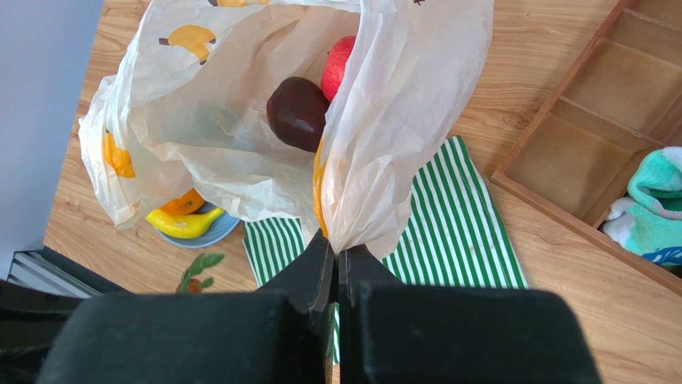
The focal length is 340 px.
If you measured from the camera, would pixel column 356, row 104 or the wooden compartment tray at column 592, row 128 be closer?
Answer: Pixel column 356, row 104
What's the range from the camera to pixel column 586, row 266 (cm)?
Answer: 32.1 cm
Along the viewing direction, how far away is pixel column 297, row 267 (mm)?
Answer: 96 mm
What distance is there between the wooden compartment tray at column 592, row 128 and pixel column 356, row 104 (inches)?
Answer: 11.9 in
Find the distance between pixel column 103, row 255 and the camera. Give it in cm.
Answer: 55.4 cm
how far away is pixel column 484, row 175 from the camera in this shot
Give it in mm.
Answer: 357 mm
